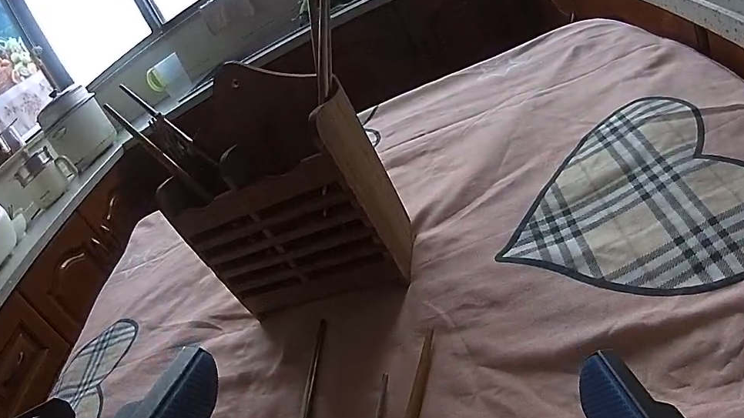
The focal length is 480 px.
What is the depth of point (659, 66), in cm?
38.5
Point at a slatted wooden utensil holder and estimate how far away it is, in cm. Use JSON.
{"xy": [327, 227], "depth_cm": 31.3}
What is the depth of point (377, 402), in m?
0.262
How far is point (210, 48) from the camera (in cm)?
182.1
